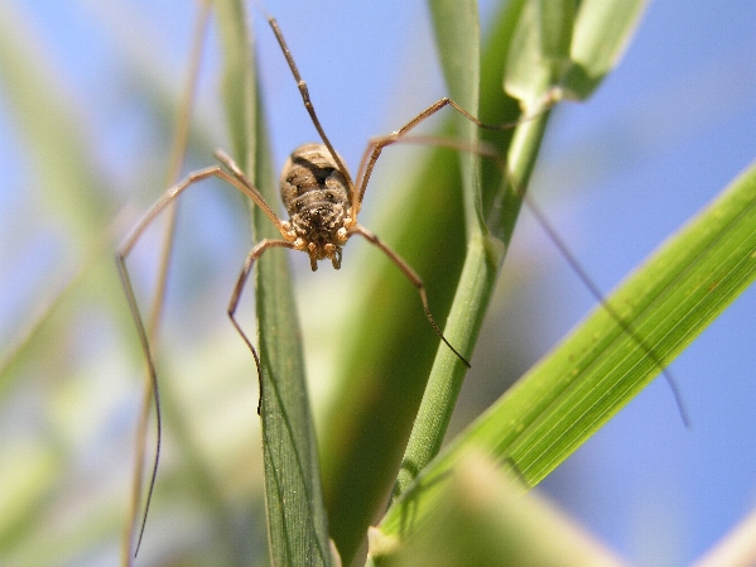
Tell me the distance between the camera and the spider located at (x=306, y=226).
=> 5.0 cm
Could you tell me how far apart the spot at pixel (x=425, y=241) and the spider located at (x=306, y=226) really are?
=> 0.7 cm
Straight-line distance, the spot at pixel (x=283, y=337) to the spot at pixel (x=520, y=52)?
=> 1.5 cm
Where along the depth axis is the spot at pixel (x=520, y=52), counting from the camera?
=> 4.1 cm
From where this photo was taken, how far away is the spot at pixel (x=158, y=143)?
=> 5.7 cm
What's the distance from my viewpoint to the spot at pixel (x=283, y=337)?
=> 3.7 cm
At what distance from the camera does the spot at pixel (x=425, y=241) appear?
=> 4.5 cm
